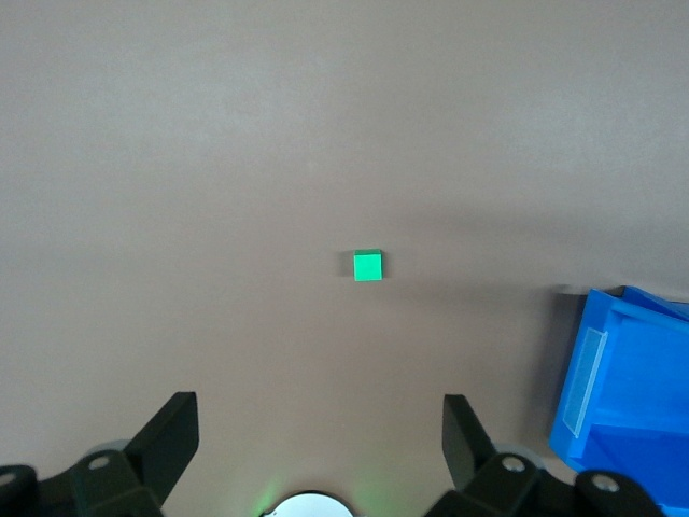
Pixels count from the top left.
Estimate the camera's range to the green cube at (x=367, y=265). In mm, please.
It's roughly 522 mm from the lens.
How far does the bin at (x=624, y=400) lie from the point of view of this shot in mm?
568 mm, roughly.
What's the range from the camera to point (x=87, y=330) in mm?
Point (x=87, y=330) sits about 569 mm away.
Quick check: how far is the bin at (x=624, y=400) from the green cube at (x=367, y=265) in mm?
~404 mm
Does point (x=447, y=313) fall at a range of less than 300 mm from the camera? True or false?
False
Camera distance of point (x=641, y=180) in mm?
502 mm.
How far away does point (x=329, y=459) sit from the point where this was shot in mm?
It's roughly 604 mm from the lens.
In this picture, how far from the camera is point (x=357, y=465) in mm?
605 mm, roughly.
